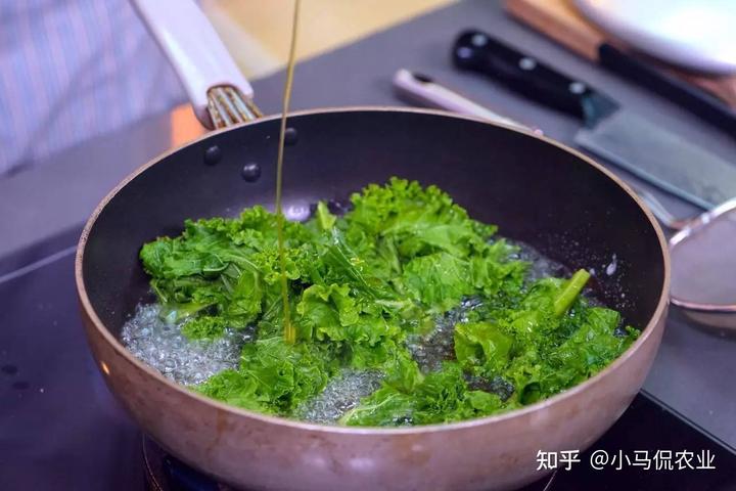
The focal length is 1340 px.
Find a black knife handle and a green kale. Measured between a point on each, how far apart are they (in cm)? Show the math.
Black knife handle: at (530, 77), depth ≈ 87.4 cm
Green kale: at (381, 309), depth ≈ 66.2 cm
Offset in the image plane ≈ 17.2 cm
Depth offset = 87.4 - 66.2 = 21.2 cm
Straight-line distance = sqrt(offset in the image plane^2 + depth offset^2) = sqrt(17.2^2 + 21.2^2) = 27.3 cm
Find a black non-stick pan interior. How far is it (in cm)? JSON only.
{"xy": [369, 155], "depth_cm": 78.4}
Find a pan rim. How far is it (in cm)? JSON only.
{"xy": [373, 429], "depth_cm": 54.9}
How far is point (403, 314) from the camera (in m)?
0.684
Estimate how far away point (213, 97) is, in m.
0.736
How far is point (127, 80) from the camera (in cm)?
101.4
